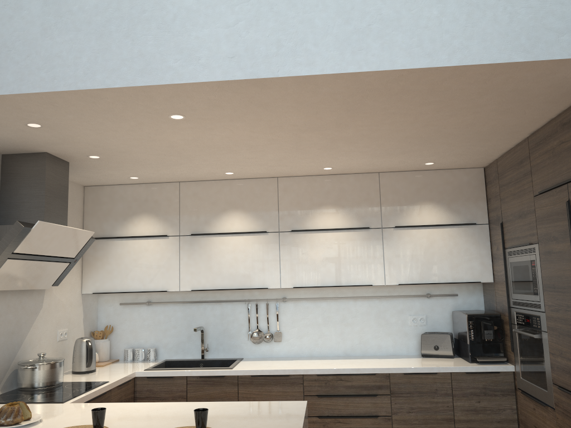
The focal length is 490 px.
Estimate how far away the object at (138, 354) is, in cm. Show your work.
Opposite edges: (124, 355), (156, 355)
Actual size ≈ 28.5 cm
Size in pixels = 156 − 124 = 32 px
Depth = focal length × actual size ÷ size in pixels = 490 × 28.5 ÷ 32 = 436.4 cm
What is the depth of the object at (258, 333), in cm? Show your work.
Opposite edges: (266, 301), (266, 342)
Actual size ≈ 35.9 cm
Size in pixels = 342 − 301 = 41 px
Depth = focal length × actual size ÷ size in pixels = 490 × 35.9 ÷ 41 = 429.0 cm
